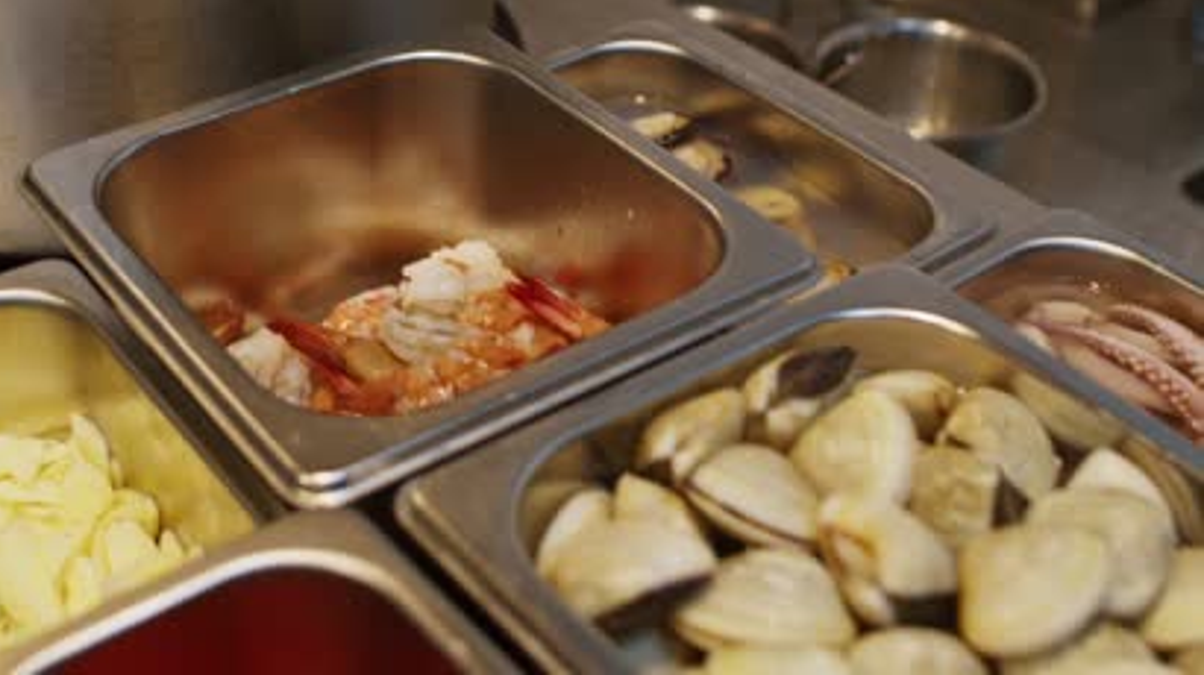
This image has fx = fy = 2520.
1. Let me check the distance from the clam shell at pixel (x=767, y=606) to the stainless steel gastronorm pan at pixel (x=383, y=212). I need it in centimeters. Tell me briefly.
Estimated: 24.8 centimeters.
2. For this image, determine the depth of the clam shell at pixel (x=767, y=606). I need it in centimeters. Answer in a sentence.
The clam shell at pixel (x=767, y=606) sits about 59.8 centimeters away.
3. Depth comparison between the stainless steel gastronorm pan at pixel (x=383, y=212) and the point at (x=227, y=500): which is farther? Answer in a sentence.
The stainless steel gastronorm pan at pixel (x=383, y=212) is the more distant one.
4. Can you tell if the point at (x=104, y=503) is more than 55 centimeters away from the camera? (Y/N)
Y.
